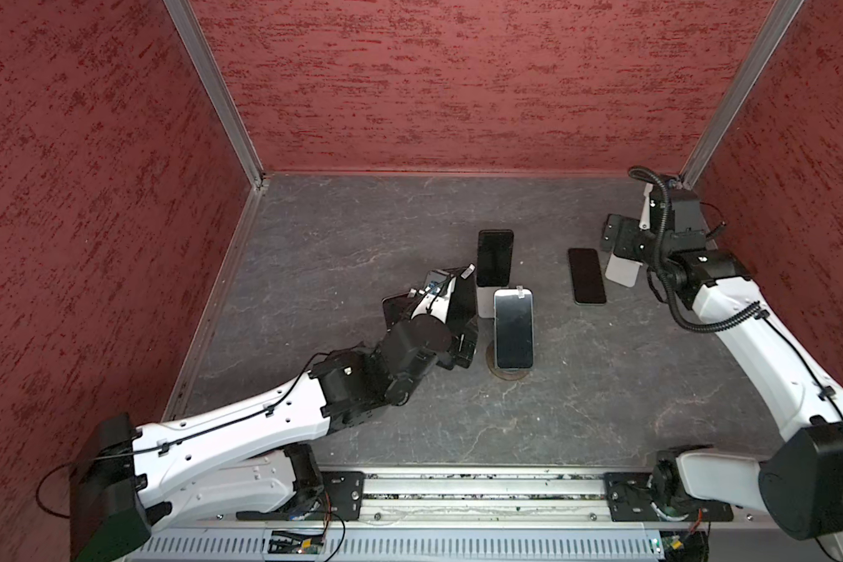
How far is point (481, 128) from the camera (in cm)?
114.1
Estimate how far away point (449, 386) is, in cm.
87.5
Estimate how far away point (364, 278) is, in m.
1.032
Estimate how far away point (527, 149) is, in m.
1.193
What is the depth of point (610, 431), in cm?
83.0
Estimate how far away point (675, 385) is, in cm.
88.5
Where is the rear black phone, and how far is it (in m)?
(495, 255), 1.094 m
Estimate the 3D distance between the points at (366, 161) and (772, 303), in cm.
101.6
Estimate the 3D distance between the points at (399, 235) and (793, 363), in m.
0.815
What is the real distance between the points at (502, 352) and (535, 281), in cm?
22.4
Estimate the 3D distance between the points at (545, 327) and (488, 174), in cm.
48.1
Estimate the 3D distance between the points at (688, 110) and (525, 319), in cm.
68.5
